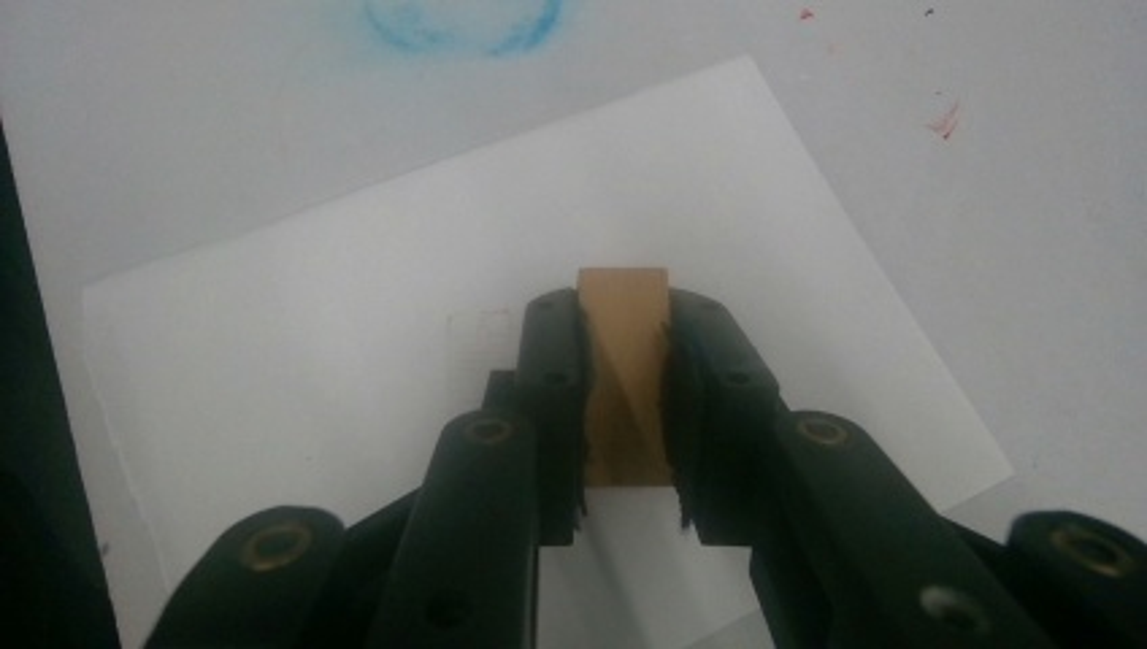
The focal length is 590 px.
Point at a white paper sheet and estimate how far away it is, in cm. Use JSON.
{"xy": [293, 347], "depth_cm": 11.4}
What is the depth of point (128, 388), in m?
0.111
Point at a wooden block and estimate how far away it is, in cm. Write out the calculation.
Location: (623, 293)
Edges: (624, 269), (624, 485)
Apparent size = 485 - 269 = 216 px
Real size ≈ 3.4 cm
Depth = focal length × real size / apparent size = 590 × 3.4 / 216 = 9.3 cm
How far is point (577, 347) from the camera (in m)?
0.084
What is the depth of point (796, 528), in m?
0.063
